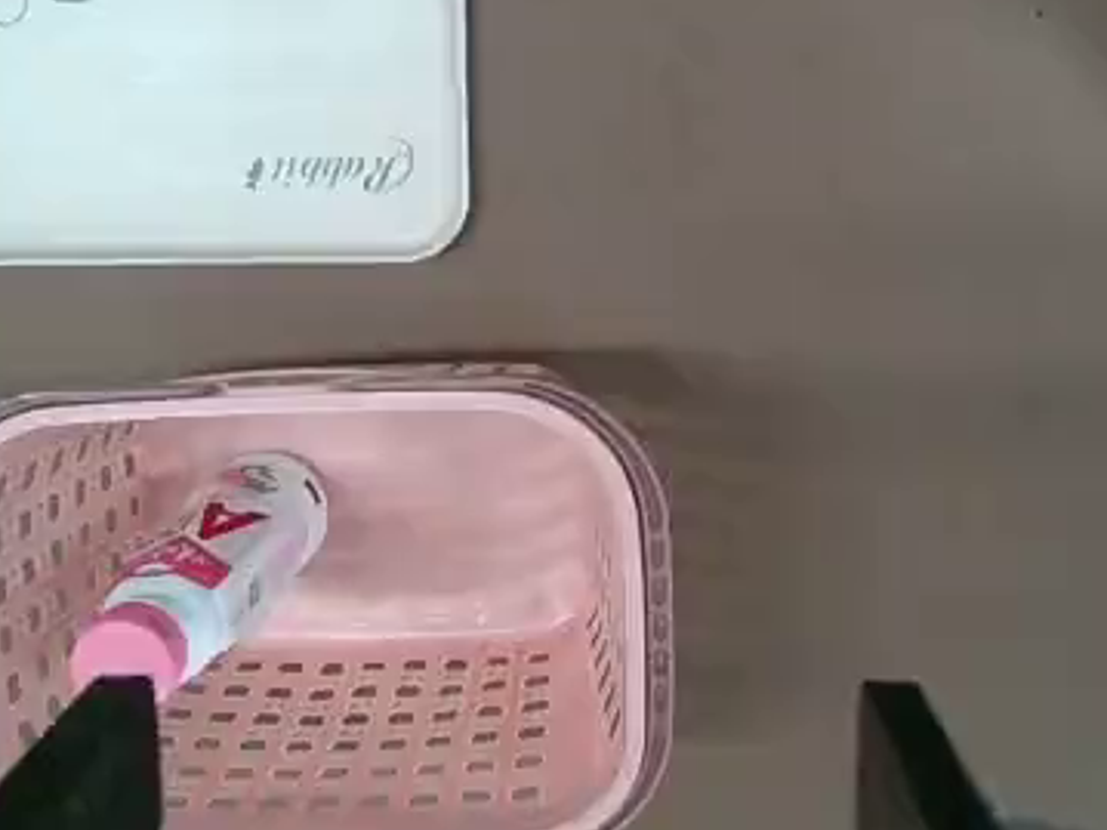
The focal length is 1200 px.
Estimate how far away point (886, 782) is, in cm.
12.5
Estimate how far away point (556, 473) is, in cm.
63.0
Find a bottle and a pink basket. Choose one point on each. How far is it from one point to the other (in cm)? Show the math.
Bottle: pixel (195, 578), depth ≈ 48.4 cm
Pink basket: pixel (621, 572), depth ≈ 47.8 cm
Gap across the image ≈ 17.2 cm
Depth gap = 48.4 - 47.8 = 0.6 cm
Distance = √(gap across the image² + depth gap²) = √(17.2² + 0.6²) = 17.2 cm
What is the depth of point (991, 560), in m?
0.636
